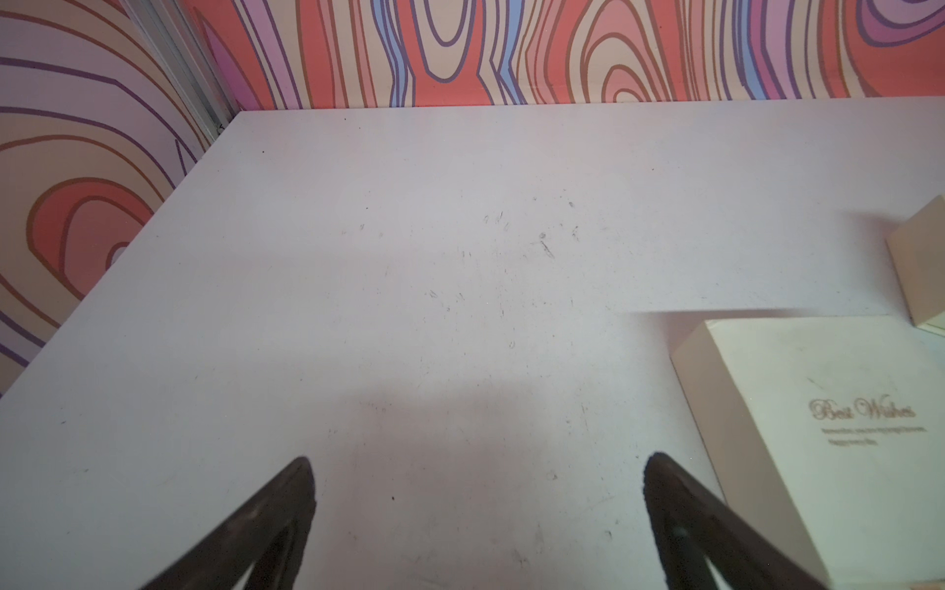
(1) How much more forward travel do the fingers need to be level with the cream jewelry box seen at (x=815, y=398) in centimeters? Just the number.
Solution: 4.0
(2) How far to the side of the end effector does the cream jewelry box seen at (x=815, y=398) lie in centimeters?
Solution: right by 14.1
